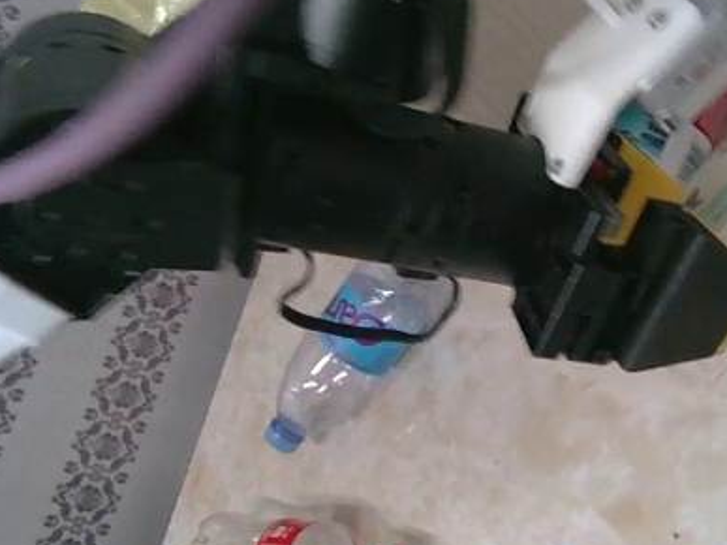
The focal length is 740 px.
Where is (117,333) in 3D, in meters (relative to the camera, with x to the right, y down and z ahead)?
(-0.271, 0.069, 0.848)

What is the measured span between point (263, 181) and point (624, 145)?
0.490 feet

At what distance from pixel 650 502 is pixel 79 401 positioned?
0.638 m

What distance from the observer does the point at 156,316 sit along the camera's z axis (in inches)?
34.43

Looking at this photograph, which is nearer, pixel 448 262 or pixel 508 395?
pixel 448 262

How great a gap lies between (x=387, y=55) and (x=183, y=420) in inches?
29.35

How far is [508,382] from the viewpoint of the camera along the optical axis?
503 mm

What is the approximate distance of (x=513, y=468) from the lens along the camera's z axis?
0.470 m

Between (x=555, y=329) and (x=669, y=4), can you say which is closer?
(x=669, y=4)

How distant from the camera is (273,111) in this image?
0.226 m

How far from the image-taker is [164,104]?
0.206 meters

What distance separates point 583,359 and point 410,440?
0.312 m

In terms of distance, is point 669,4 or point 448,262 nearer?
point 669,4

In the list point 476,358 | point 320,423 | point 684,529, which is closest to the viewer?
point 684,529

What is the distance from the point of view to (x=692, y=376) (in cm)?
39.7

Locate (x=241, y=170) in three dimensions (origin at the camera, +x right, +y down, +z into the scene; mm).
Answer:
(-34, -29, 220)

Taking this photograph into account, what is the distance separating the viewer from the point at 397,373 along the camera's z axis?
1.977ft

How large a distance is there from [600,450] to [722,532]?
9.0cm

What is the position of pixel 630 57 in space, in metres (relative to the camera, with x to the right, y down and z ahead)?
(0.085, -0.068, 0.232)

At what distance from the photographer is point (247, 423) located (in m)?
0.758

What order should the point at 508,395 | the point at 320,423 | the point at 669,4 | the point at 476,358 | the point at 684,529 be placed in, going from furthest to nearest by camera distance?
the point at 320,423 → the point at 476,358 → the point at 508,395 → the point at 684,529 → the point at 669,4

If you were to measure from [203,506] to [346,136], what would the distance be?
0.624 m

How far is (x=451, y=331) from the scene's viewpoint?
570 mm
